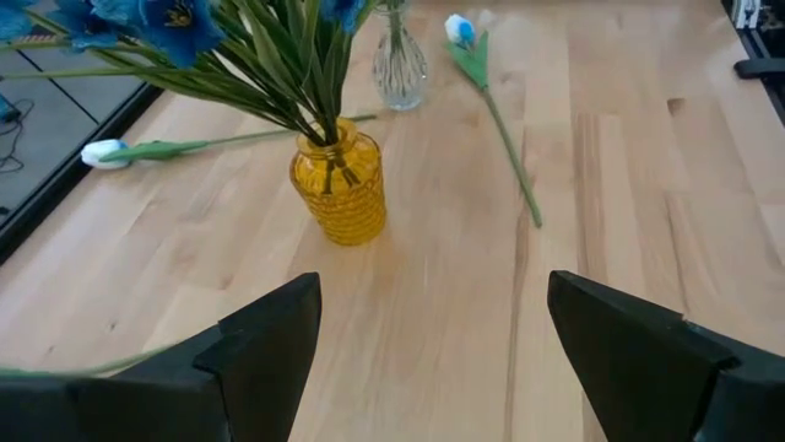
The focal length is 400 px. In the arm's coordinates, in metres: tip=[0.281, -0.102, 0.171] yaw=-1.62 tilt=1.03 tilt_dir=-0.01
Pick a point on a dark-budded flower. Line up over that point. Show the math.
Dark-budded flower: at (22, 26)
Spot straight below the gripper: (434, 434)
Error right in the picture ≈ -0.150 m
Error up in the picture ≈ 0.100 m
Picture right, in the arm's axes = (cos(yaw), sin(yaw)) = (cos(-1.62), sin(-1.62)) = (-0.049, -0.999)
Picture up, in the arm's axes = (-sin(yaw), cos(yaw)) = (0.999, -0.049)
Move = error right × picture right + error up × picture up = -0.150 × (-0.049, -0.999) + 0.100 × (0.999, -0.049) = (0.107, 0.145) m
New position = tip + move = (0.281, -0.102) + (0.107, 0.145) = (0.388, 0.043) m
Length of the move = √(0.107² + 0.145²) = 0.180 m
Already lined up (within 0.02 m)? 0.180 ≥ 0.02, so no
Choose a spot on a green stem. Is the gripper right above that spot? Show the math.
Green stem: at (521, 173)
Spot straight below the gripper: (434, 434)
Error right in the picture ≈ 0.095 m
Error up in the picture ≈ 0.219 m
Picture right, in the arm's axes = (cos(yaw), sin(yaw)) = (cos(-1.62), sin(-1.62)) = (-0.049, -0.999)
Picture up, in the arm's axes = (-sin(yaw), cos(yaw)) = (0.999, -0.049)
Move = error right × picture right + error up × picture up = 0.095 × (-0.049, -0.999) + 0.219 × (0.999, -0.049) = (0.214, -0.106) m
New position = tip + move = (0.281, -0.102) + (0.214, -0.106) = (0.495, -0.208) m
Length of the move = √(0.214² + (-0.106)²) = 0.239 m
Lined up (within 0.02 m)? 0.239 ≥ 0.02, so no
